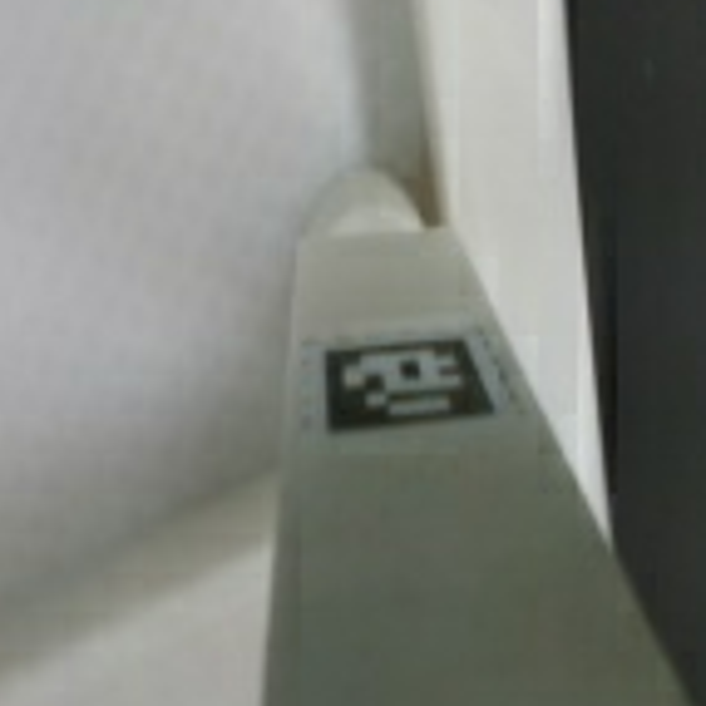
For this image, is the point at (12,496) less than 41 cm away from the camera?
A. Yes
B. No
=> A. Yes
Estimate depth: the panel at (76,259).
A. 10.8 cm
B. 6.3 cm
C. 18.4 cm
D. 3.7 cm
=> C. 18.4 cm
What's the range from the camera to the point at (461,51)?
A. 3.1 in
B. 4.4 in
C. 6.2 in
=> C. 6.2 in
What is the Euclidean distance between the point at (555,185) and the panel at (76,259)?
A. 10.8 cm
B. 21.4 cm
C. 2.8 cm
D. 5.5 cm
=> A. 10.8 cm
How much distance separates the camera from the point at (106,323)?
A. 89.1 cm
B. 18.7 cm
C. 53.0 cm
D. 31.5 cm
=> B. 18.7 cm
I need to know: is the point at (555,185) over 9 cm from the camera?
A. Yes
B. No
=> A. Yes
